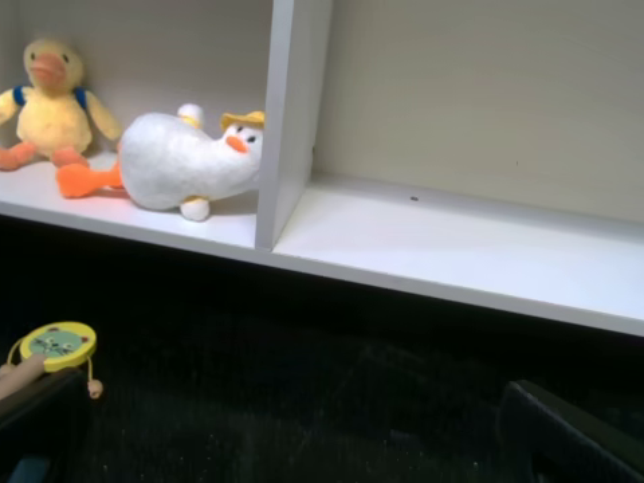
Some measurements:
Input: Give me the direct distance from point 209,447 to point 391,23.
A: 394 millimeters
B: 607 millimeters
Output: A
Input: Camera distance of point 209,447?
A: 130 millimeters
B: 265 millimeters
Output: B
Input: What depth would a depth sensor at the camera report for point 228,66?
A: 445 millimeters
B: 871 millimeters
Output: A
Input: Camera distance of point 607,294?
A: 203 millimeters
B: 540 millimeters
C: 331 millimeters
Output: C
